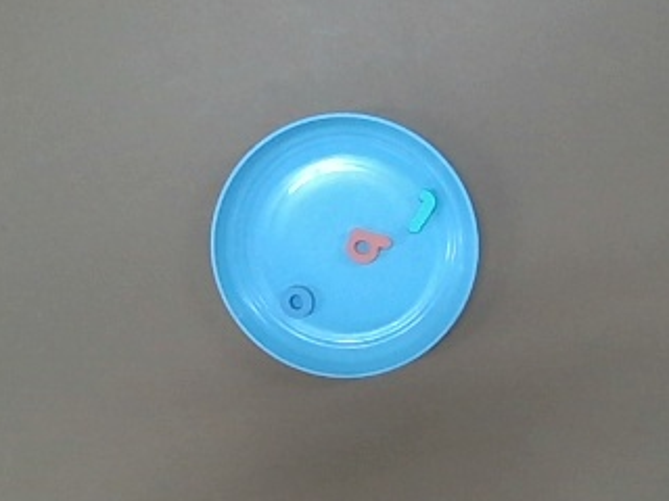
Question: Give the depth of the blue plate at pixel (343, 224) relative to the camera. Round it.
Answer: 61 centimetres

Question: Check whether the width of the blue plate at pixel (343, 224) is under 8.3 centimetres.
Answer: No

